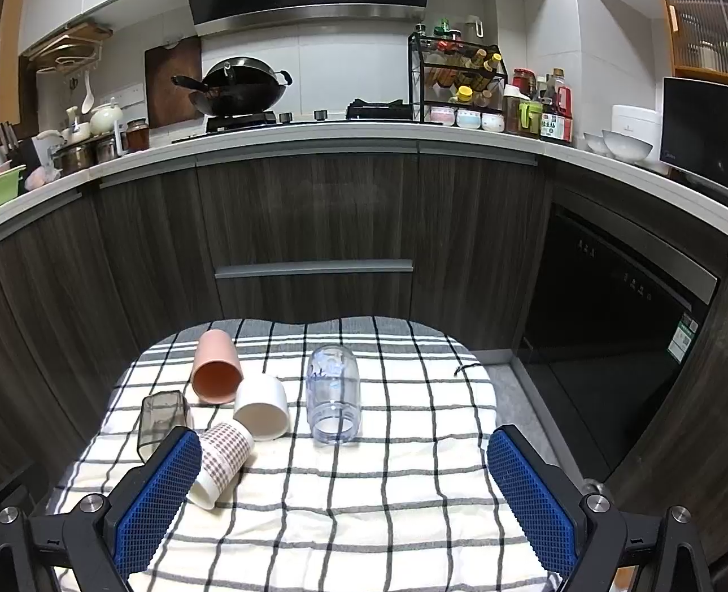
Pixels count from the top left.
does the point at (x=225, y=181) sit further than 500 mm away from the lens Yes.
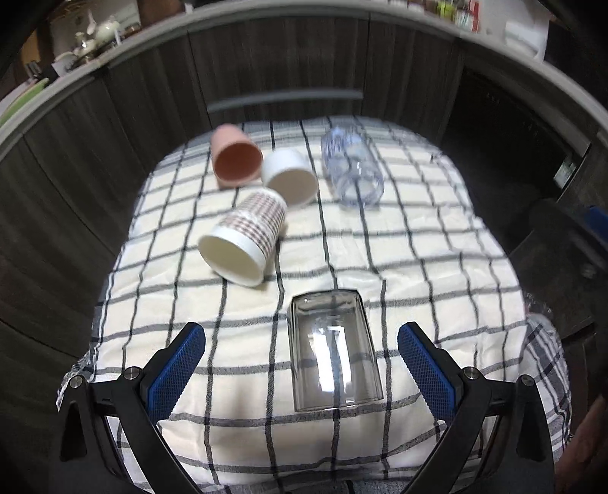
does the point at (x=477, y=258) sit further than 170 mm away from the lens Yes.
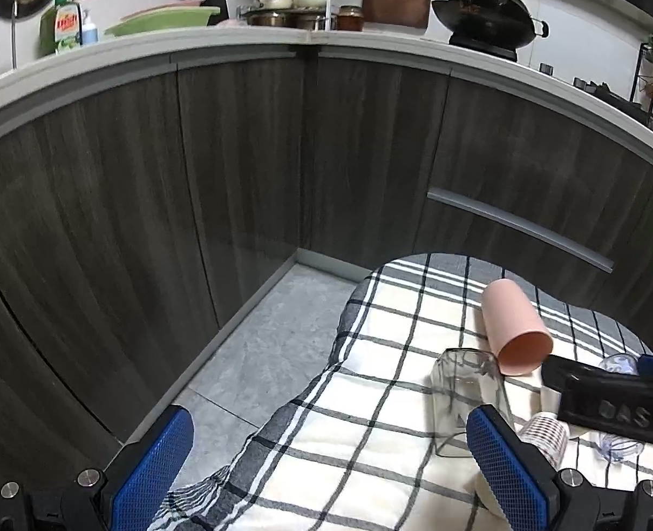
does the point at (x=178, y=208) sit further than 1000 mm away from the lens No.
